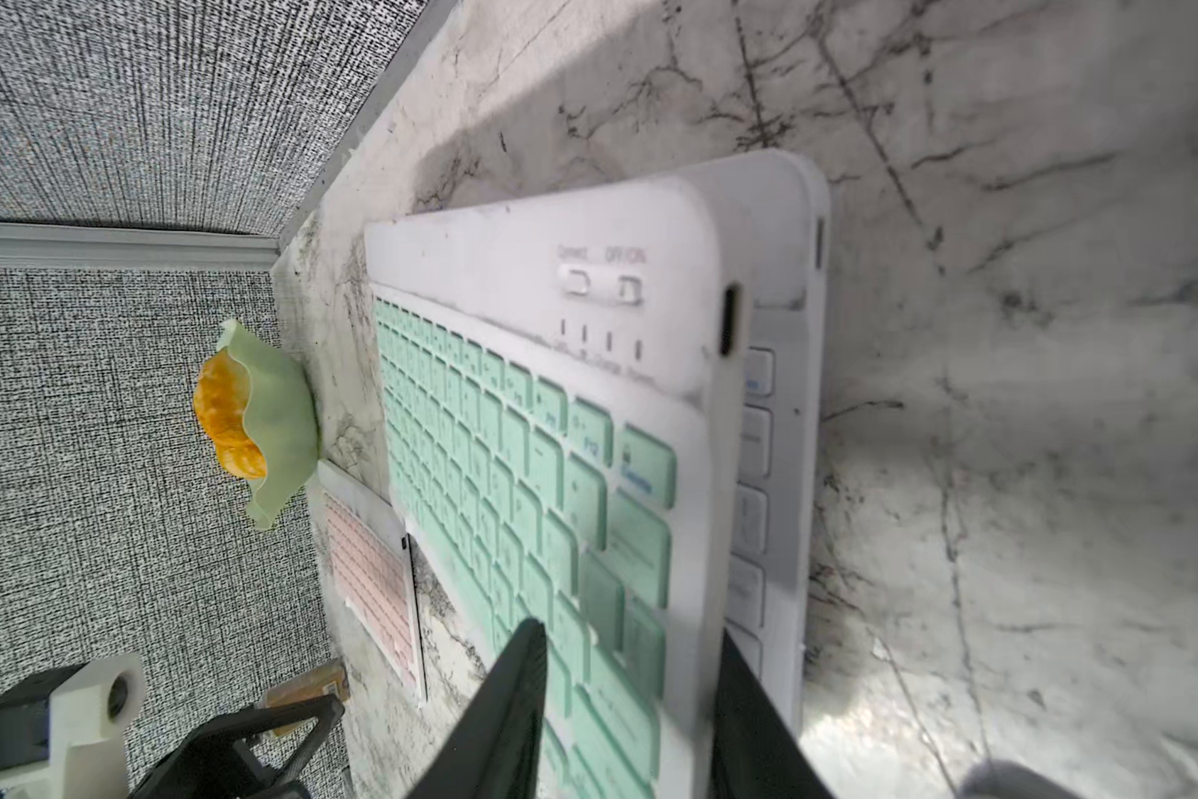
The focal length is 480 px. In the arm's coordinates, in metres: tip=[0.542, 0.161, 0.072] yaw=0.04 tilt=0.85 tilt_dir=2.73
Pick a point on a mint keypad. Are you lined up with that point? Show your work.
Mint keypad: at (533, 448)
Going straight down, the gripper lands at: (623, 653)
Gap right in the picture: about -0.031 m
Gap up in the picture: about 0.033 m
Picture right, in the arm's axes = (cos(yaw), sin(yaw)) = (cos(0.04), sin(0.04)) = (0.999, 0.040)
Picture up, in the arm's axes = (-sin(yaw), cos(yaw)) = (-0.040, 0.999)
Move = gap right * picture right + gap up * picture up = -0.031 * (0.999, 0.040) + 0.033 * (-0.040, 0.999) = (-0.032, 0.032) m
Target = tip + move = (0.542, 0.161) + (-0.032, 0.032) = (0.510, 0.193) m
Distance to move = sqrt((-0.032)^2 + 0.032^2) = 0.045 m
Lined up (within 0.02 m)? 0.045 >= 0.02, so no
